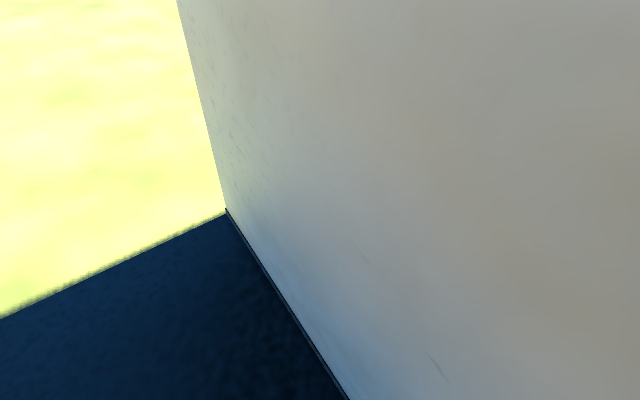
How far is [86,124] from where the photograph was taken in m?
1.68

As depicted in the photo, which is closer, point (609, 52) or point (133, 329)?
point (609, 52)

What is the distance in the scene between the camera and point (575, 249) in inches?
7.25

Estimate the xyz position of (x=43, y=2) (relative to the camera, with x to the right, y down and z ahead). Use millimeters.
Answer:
(-2786, -1990, 2425)

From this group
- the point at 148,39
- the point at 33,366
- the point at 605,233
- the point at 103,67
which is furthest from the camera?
the point at 148,39

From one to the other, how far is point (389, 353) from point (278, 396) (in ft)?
2.62

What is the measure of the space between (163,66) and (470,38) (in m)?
2.78

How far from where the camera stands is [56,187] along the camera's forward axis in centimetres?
139.5

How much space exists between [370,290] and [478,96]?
38.0 centimetres

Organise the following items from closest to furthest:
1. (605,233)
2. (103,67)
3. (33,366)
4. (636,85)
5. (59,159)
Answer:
(636,85) → (605,233) → (33,366) → (59,159) → (103,67)

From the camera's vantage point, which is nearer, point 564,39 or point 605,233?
point 564,39

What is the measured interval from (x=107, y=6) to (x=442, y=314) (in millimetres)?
4052

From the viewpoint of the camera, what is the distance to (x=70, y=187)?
141.0 cm

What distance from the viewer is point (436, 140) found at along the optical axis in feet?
0.77

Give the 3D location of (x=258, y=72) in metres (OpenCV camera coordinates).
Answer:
(-0.114, -0.236, 0.446)

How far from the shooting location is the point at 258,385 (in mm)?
1045

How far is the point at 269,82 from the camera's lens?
1.412 feet

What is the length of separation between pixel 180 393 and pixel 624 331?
1.33m

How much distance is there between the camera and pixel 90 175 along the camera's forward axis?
1.48 m

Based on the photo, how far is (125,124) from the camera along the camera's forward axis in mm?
1749

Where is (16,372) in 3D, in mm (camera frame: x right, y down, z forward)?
(-1174, 667, 931)

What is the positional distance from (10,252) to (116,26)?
243.1cm

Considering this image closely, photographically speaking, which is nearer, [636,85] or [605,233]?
[636,85]
